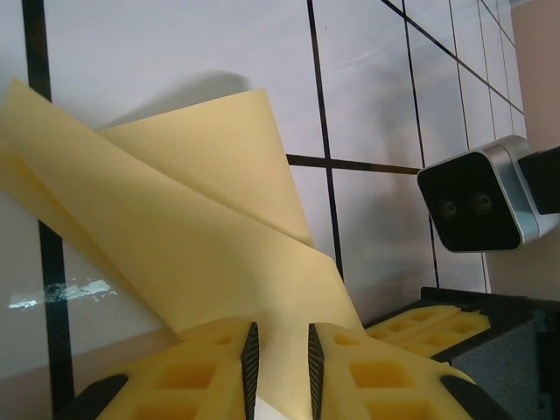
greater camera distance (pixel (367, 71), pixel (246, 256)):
Pixel (367, 71)
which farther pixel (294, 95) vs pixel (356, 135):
Pixel (356, 135)
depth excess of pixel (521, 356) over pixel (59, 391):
3.6 cm
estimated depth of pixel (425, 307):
14.5 cm
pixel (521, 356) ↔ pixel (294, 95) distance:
11.5 cm
